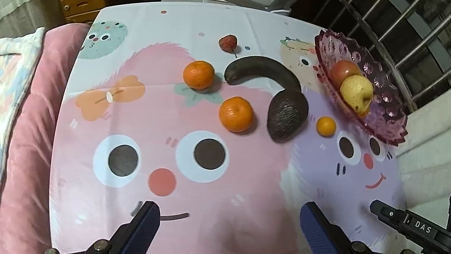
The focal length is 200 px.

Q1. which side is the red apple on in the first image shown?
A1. right

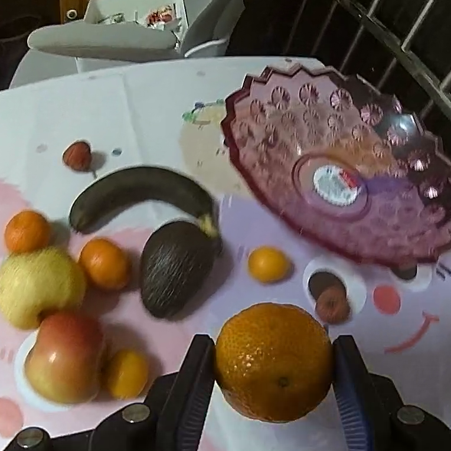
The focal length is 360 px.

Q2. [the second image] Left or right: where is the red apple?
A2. left

